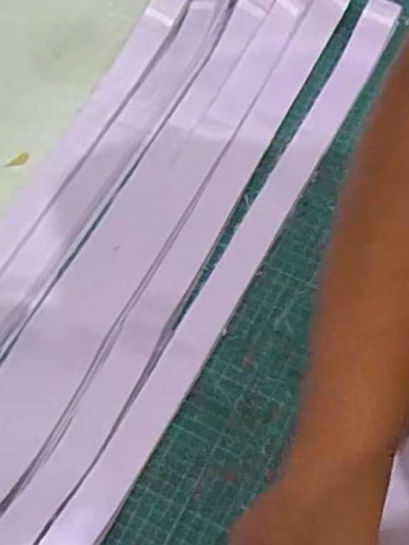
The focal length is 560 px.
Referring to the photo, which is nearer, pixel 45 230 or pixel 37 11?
pixel 45 230

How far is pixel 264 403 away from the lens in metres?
0.414

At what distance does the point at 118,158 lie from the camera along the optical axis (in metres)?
0.526

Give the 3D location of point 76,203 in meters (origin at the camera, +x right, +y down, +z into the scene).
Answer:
(-0.107, -0.056, 0.513)

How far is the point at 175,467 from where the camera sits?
1.320ft

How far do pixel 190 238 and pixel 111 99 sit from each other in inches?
6.38

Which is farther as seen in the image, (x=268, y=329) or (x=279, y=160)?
(x=279, y=160)

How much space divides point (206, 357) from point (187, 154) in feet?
0.612

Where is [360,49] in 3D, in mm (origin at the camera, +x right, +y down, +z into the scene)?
(148, -206, 536)

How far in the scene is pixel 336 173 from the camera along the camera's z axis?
494 millimetres

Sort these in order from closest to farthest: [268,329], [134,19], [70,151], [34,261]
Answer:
[268,329] → [34,261] → [70,151] → [134,19]

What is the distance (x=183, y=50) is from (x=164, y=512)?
41.7 centimetres

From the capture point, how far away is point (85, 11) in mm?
599

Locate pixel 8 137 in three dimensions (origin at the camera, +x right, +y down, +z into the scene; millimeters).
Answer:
(-169, -116, 543)

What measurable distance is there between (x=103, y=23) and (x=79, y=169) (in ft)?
0.541

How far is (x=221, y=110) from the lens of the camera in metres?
0.530

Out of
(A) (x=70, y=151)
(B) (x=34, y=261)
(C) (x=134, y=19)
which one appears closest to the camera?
(B) (x=34, y=261)

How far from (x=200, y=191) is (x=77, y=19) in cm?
23.1

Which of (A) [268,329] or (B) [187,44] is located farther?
(B) [187,44]

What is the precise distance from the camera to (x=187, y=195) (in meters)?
0.496

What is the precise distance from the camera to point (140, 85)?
0.555 metres

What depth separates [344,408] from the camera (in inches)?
10.37
